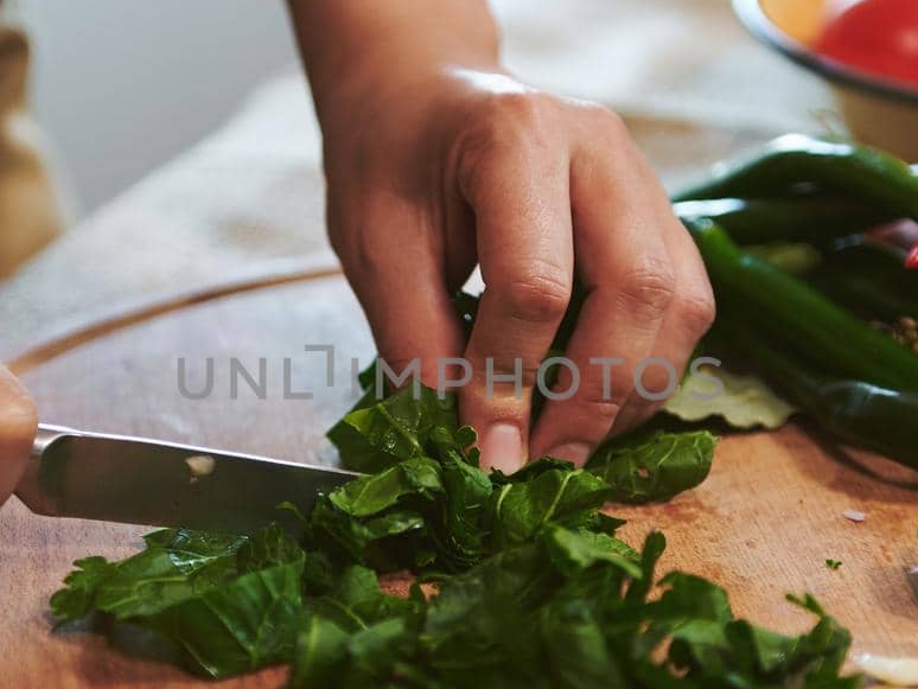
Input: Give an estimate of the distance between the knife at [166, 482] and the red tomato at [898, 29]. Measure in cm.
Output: 32.6 centimeters.
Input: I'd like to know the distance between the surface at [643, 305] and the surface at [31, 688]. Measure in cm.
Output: 16.9 centimeters.
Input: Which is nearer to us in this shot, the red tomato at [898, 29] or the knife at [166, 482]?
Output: The knife.
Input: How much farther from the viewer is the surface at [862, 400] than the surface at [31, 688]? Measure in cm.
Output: 8.4 centimeters.
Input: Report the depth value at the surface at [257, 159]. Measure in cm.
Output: 86.6 centimeters.
